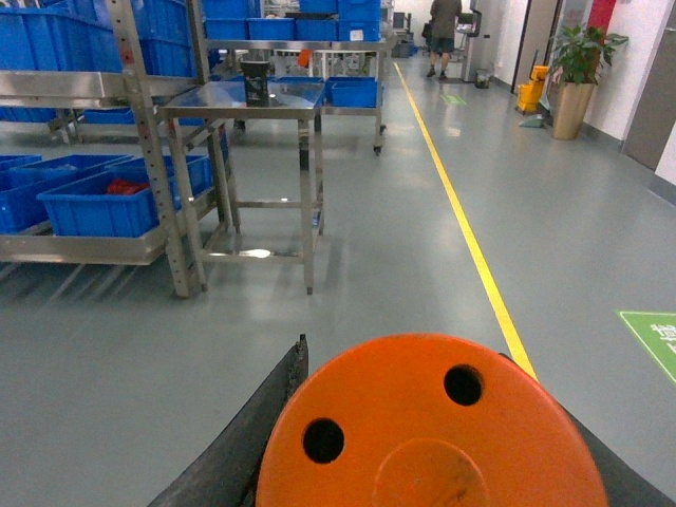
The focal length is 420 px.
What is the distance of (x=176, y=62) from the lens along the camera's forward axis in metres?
1.822

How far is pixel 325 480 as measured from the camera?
0.222 ft

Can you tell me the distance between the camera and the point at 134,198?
1492 millimetres

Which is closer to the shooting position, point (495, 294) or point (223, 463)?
point (223, 463)

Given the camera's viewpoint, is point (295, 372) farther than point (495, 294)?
No

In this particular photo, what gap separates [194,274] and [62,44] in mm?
972

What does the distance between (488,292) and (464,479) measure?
1962 mm

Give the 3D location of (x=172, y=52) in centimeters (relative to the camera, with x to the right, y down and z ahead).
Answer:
(-73.0, -89.5, 178.3)

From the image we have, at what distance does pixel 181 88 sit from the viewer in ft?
5.636

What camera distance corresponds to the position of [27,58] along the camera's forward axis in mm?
1222

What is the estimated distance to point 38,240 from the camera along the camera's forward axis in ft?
5.009

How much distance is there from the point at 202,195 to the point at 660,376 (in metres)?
2.060

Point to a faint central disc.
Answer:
[429,437]

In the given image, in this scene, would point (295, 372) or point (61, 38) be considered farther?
point (61, 38)

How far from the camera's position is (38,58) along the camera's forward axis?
122.2cm

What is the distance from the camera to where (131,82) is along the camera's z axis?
4.441 feet

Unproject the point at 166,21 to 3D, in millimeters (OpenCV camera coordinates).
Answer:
(-727, -985, 1712)
